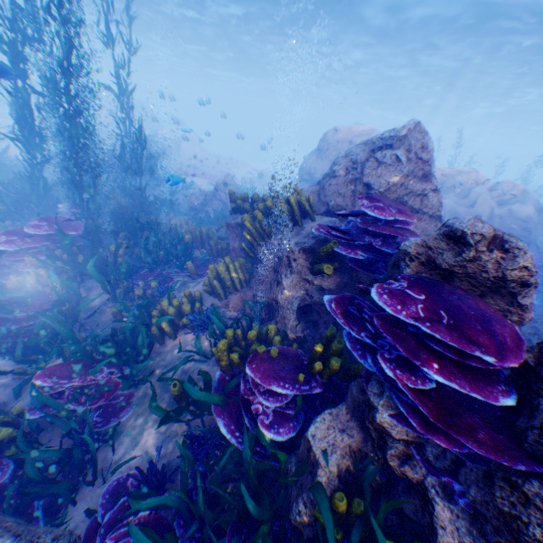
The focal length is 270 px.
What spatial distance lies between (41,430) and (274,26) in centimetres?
2925

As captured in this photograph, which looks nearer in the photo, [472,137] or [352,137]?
[352,137]

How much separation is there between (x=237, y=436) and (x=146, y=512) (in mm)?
1161

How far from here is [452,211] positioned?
10.0 m

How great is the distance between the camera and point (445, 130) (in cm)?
5712

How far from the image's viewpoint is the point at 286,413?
10.5 feet

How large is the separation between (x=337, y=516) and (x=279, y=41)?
32946mm

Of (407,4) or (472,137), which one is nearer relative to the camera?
(407,4)

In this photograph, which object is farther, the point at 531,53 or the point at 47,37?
the point at 47,37

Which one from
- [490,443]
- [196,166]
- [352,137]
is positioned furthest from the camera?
[196,166]

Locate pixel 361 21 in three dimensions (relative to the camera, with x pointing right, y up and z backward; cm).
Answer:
(634, 1754, -1906)

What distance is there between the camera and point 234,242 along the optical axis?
6844 millimetres

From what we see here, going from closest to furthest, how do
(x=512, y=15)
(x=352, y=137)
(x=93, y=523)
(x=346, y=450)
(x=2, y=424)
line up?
(x=346, y=450) < (x=93, y=523) < (x=2, y=424) < (x=352, y=137) < (x=512, y=15)

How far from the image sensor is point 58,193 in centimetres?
930

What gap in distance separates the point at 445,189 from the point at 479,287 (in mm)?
12325

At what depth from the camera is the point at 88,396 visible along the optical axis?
12.9ft

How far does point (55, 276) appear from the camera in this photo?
5617 millimetres

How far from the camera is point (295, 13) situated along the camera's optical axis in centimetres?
1952

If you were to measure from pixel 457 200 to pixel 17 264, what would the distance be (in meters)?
13.4

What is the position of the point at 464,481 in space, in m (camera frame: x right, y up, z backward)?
(1.49, -1.62, -2.09)

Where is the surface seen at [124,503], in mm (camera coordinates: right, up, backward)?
(-1650, -2601, -3043)

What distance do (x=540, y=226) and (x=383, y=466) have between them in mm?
13476

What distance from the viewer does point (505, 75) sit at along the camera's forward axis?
23781mm
